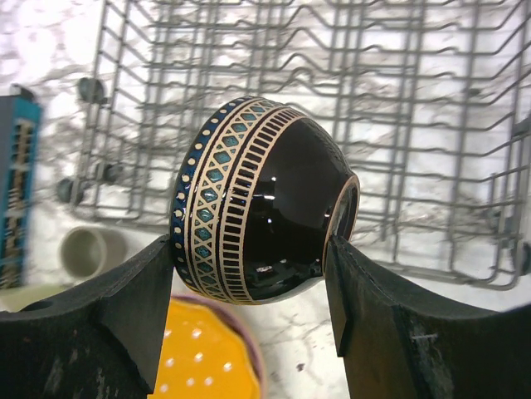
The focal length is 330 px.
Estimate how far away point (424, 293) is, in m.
0.082
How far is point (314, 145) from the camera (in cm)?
13.9
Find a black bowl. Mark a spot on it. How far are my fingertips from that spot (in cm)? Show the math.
Where the fingertips would meet: at (255, 244), depth ≈ 14.9 cm
Black bowl: at (266, 186), depth ≈ 12.5 cm
Ahead = object depth - fingertip depth = 12.5 - 14.9 = -2.4 cm
Right of the fingertips ≈ 0.5 cm
Down from the fingertips ≈ -2.5 cm
Total distance = sqrt(ahead^2 + right^2 + down^2) = sqrt((-2.4)^2 + 0.5^2 + (-2.5)^2) = 3.5 cm
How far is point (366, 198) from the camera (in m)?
0.382
